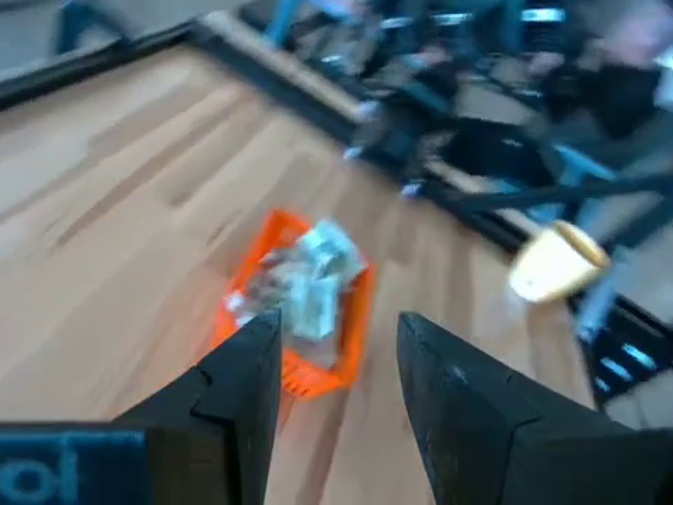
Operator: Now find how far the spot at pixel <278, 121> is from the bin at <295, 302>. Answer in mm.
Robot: 391mm.
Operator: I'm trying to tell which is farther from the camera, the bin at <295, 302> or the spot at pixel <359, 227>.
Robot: The spot at pixel <359, 227>.
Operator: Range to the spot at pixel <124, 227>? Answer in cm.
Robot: 39.1cm.
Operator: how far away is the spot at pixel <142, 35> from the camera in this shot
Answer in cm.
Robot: 60.2cm.
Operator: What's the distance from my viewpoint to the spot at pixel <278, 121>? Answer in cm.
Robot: 67.0cm.
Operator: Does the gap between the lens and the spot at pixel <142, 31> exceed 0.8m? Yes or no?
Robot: No.
